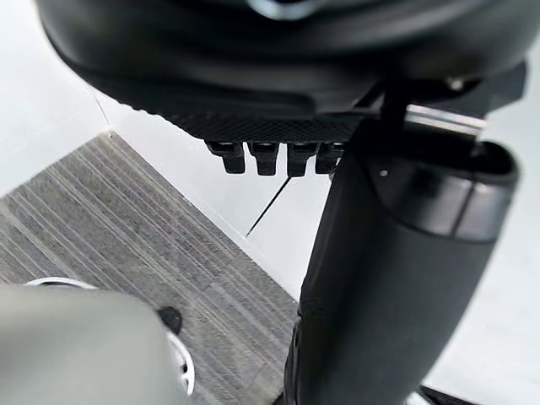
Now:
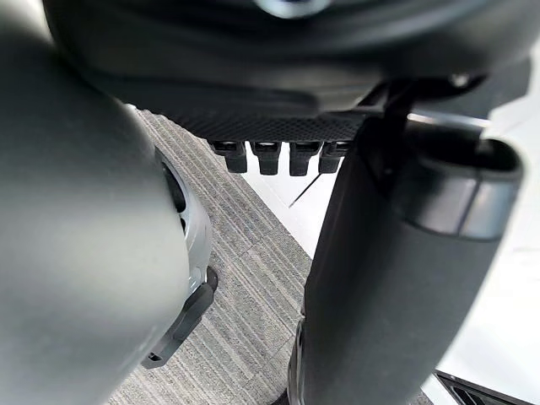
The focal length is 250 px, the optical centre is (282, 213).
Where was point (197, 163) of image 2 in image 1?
[147, 199]
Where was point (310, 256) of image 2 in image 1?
[275, 280]
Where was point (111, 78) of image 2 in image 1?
on the gripper
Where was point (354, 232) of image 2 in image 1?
on the gripper
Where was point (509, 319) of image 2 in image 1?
hidden
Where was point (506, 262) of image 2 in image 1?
hidden
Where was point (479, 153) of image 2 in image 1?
on the gripper
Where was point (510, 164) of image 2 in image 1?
on the gripper
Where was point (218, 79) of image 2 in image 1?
on the gripper
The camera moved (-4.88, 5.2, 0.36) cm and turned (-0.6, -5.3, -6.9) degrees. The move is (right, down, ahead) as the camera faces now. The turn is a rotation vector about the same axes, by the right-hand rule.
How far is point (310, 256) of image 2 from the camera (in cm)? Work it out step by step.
In image 1: (275, 280)
Lens distortion: small
Without the rotation = (275, 280) rotated by (0.6, 5.3, 6.9) degrees = (290, 277)
Parallax in y = 277 - 256 = 21 px
Pixels from centre = 277 - 213 = 64 px
Depth = (focal length · move down - pixels from centre · move ahead) / parallax = (250 · 5.2 - 64 · 0.36) / 21 = (1300 - 23.04) / 21 = 1276.96 / 21 = 60.8 cm
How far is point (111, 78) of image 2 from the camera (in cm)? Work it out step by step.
In image 1: it moves with the camera, so can't triangulate
Depth ≈ 4.9 cm
